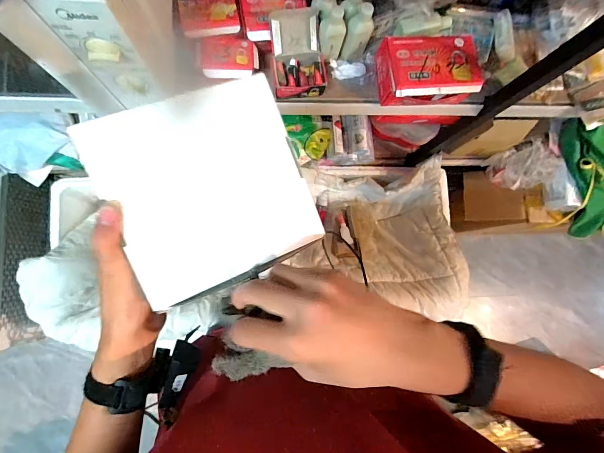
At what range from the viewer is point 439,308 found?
0.96m

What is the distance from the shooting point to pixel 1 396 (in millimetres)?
1379

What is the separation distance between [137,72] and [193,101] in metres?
0.24

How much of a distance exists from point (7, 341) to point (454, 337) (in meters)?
1.48

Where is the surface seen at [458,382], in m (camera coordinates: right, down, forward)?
(0.115, 0.115, 0.233)

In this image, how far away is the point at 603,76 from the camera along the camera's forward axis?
0.70m

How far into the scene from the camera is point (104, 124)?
0.26 m

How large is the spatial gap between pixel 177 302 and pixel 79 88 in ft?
1.25

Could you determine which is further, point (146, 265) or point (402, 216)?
point (402, 216)

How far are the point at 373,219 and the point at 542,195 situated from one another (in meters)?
0.63

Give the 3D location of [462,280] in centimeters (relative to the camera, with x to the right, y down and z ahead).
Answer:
(51.6, 17.2, 101.6)

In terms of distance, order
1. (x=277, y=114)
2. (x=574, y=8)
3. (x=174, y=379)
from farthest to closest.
1. (x=574, y=8)
2. (x=174, y=379)
3. (x=277, y=114)

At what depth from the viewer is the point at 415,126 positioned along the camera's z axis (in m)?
0.99

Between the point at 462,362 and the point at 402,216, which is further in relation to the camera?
the point at 402,216

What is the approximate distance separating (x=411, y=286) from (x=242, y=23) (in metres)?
0.85

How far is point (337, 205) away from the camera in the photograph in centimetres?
108.4

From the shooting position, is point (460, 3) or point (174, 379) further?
point (460, 3)

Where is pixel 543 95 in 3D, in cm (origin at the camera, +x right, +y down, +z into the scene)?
(53.1, -28.7, 69.4)

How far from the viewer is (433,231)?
3.392ft

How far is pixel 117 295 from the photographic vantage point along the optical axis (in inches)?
11.05

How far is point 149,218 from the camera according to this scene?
0.28m

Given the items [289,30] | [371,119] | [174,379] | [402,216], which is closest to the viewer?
[174,379]
